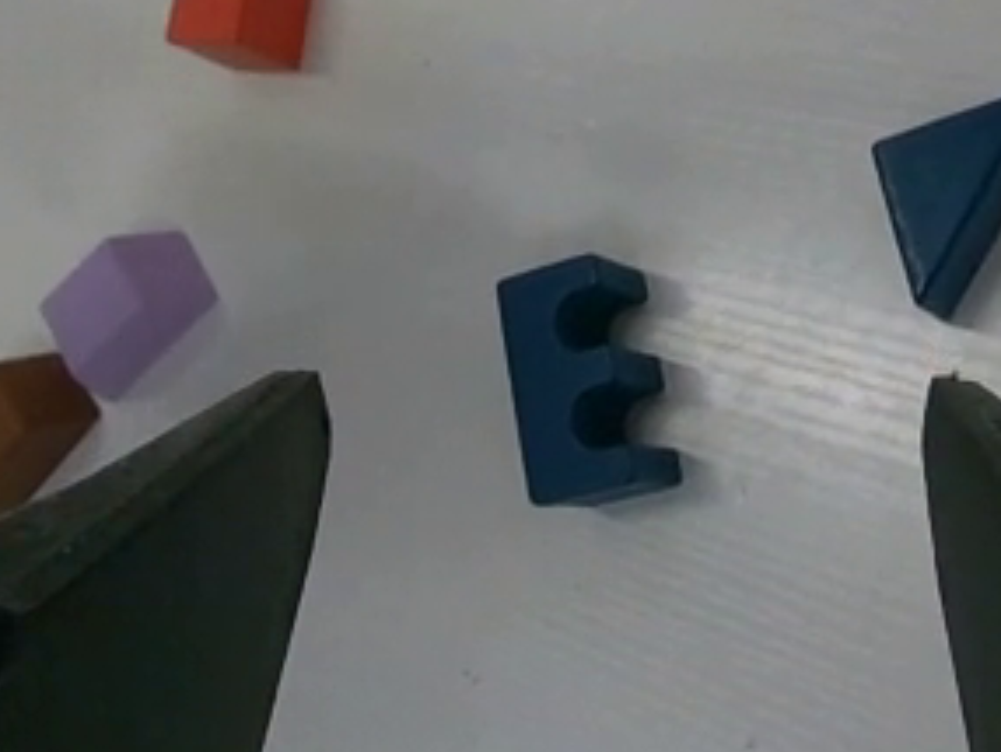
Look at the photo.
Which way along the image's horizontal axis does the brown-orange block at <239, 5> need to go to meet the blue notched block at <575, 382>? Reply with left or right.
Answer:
right
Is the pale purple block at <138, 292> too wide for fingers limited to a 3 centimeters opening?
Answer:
yes
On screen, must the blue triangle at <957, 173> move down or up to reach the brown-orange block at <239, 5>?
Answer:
up
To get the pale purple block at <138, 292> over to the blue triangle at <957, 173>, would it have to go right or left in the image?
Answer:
right
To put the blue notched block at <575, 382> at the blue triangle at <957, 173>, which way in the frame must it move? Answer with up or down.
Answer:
up
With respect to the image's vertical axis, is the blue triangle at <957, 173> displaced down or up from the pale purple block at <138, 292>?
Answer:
up
